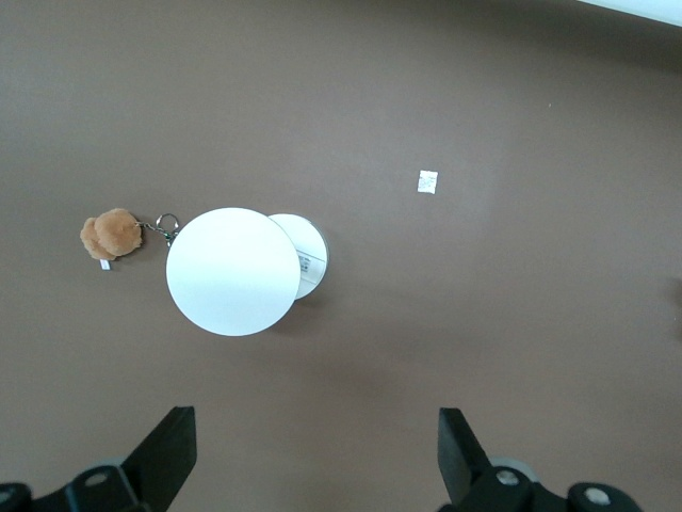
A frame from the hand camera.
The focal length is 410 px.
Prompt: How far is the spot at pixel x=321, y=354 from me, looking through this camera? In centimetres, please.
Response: It's 59.5 centimetres away.

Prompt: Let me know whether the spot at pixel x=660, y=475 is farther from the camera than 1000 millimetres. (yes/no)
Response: No.

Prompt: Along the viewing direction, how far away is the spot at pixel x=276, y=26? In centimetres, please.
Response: 55.5 centimetres or so.

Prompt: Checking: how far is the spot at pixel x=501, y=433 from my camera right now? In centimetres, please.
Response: Somewhere near 59.9 centimetres.

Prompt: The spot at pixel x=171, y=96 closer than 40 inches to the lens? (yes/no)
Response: Yes.

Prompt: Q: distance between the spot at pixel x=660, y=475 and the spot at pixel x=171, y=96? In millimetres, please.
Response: Looks like 884 millimetres.

